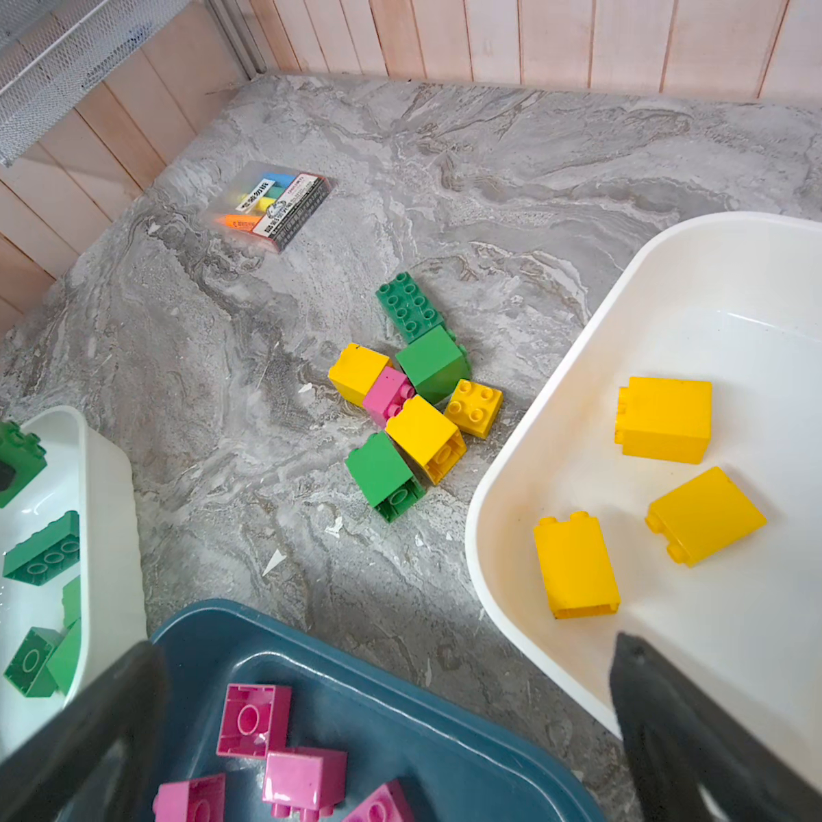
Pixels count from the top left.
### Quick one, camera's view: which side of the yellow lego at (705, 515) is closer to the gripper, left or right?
left

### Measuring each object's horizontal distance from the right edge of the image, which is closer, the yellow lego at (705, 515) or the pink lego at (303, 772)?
the yellow lego

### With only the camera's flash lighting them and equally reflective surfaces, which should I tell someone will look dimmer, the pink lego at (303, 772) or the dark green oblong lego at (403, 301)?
the dark green oblong lego

